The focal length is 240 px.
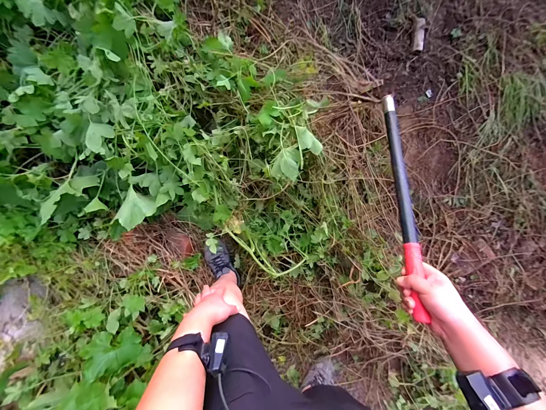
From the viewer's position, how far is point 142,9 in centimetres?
86.7

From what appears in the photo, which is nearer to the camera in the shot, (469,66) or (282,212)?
(282,212)

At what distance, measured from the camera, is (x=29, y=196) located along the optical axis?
0.901 metres

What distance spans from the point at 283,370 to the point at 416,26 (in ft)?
5.758

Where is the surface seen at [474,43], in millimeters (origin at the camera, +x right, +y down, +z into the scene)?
(945, -757, 1130)

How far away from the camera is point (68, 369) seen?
1029mm

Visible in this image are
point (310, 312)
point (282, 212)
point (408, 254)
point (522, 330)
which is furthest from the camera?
point (522, 330)

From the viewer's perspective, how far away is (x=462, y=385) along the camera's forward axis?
0.325 m

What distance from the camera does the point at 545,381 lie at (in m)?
1.151

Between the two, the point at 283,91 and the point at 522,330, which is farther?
the point at 522,330

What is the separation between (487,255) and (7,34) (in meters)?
2.347

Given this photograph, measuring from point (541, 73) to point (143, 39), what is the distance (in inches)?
67.53

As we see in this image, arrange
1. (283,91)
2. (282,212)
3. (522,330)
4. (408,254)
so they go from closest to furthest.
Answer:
(408,254)
(283,91)
(282,212)
(522,330)

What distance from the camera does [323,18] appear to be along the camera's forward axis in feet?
3.794

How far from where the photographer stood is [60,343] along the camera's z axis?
3.459ft

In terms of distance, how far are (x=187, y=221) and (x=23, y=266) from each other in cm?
67.0

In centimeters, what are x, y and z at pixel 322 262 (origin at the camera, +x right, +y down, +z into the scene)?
(21.2, 24.9, 103.5)

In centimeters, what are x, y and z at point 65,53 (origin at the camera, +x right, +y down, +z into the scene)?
(-76.6, -56.1, 88.9)

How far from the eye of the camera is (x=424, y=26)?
1150 mm

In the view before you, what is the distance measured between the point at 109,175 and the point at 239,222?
57.3 centimetres

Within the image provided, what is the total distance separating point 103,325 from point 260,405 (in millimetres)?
905

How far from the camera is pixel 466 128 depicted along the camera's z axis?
3.657 ft

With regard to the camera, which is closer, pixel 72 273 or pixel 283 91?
pixel 283 91
